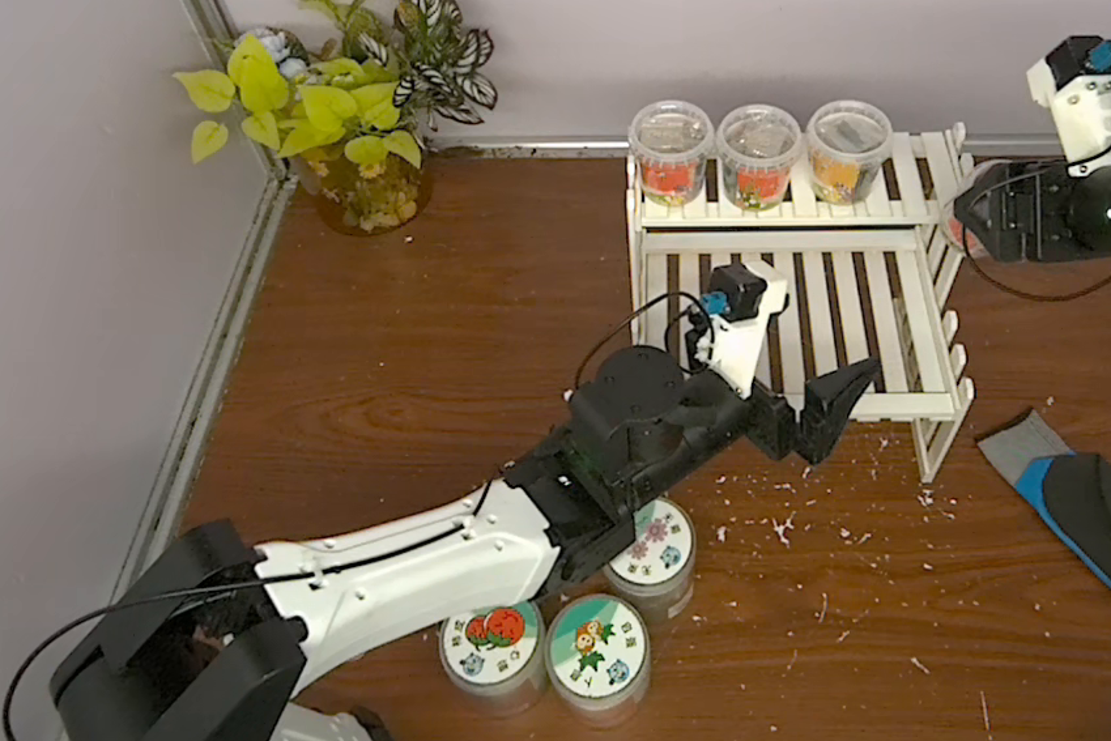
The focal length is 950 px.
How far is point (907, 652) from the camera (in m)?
0.840
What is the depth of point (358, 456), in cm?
97.1
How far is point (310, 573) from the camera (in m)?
0.479
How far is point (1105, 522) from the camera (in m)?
0.895
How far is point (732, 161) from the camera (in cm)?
75.3
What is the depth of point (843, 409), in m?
0.692
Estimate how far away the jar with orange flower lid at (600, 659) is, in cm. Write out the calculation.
True size ≈ 8.5 cm
Edges: (547, 659), (652, 659)
Size in pixels = 652 - 547 = 105 px
Distance = focal length × true size / size in pixels = 950 × 8.5 / 105 = 76.9 cm
